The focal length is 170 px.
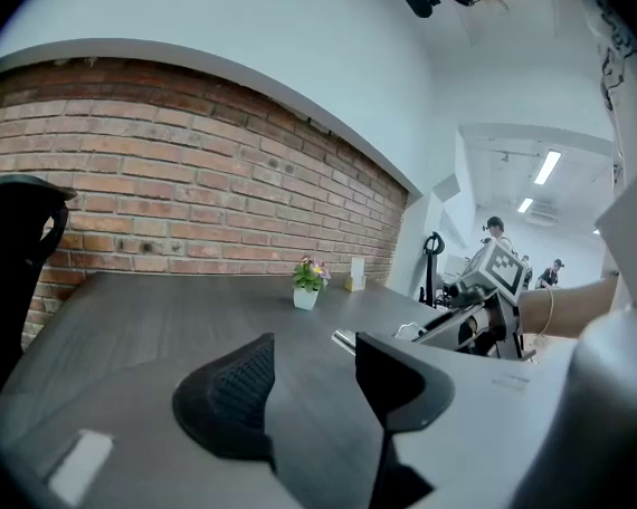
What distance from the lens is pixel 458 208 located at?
2088 mm

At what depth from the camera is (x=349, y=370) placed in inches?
10.87

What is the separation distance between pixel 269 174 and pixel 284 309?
0.477 meters

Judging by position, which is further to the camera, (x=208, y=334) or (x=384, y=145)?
(x=384, y=145)

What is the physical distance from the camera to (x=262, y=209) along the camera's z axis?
0.599 metres

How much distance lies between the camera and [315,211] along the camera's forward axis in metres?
0.750

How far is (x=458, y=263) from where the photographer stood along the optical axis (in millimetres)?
1939

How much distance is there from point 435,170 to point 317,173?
107.1cm

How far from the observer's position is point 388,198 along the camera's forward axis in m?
1.092

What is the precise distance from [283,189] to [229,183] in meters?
0.203

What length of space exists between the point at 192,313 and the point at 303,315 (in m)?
0.275

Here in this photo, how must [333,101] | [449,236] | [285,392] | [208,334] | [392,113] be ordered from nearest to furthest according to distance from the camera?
[285,392] < [208,334] < [333,101] < [392,113] < [449,236]

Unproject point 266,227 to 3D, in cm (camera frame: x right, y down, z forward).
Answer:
(-19.9, -10.6, 62.8)

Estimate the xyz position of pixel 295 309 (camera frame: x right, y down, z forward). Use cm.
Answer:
(-6.5, 15.7, 46.2)

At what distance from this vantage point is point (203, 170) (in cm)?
44.3

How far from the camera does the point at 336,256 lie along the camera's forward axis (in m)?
0.908

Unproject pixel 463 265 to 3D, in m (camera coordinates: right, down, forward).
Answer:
(1.964, 0.137, 1.891)

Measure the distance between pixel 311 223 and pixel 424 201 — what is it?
102.2 cm

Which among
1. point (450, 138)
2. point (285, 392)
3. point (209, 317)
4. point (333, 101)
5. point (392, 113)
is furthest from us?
point (450, 138)

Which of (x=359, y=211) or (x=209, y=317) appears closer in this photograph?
(x=209, y=317)

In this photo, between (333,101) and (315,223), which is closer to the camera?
(333,101)

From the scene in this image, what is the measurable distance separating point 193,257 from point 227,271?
12.9 centimetres

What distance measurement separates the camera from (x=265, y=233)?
631mm
